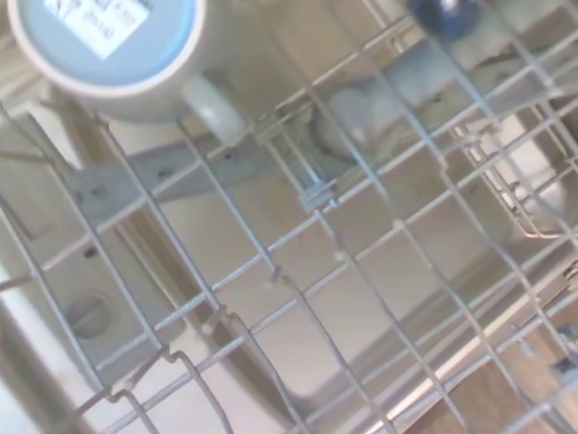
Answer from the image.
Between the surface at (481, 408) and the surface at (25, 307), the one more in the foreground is the surface at (25, 307).
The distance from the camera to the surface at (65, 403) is 659 mm.
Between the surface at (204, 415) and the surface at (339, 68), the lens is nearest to the surface at (339, 68).
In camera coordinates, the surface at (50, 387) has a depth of 657 mm.
